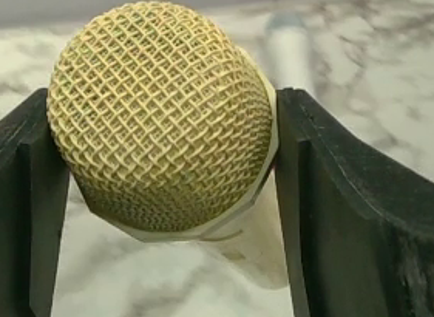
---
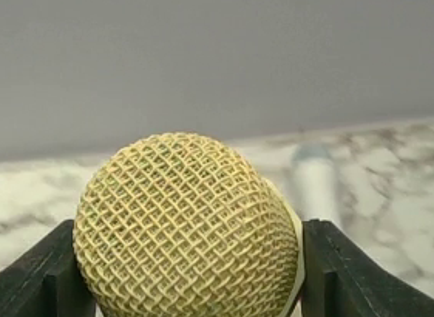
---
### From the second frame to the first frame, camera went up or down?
Down.

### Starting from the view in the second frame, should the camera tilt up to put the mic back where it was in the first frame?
No.

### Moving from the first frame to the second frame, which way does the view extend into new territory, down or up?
Up.

